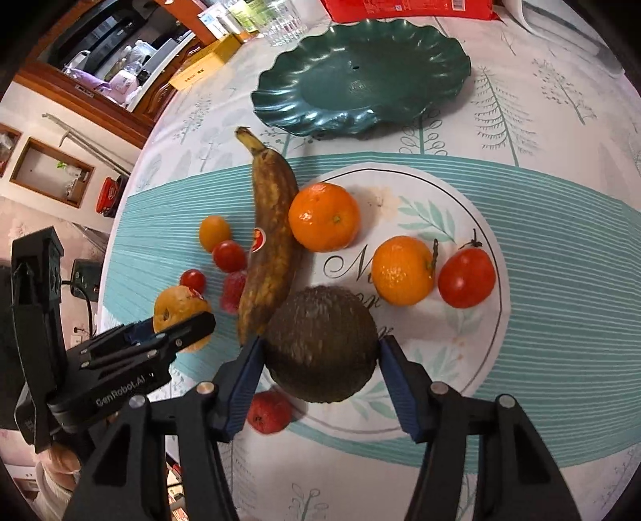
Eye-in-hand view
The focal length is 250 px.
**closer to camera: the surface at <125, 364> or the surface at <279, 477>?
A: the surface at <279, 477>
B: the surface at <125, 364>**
B

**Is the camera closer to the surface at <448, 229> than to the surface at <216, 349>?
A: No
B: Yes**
B

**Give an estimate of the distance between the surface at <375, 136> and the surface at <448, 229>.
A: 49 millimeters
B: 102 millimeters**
B

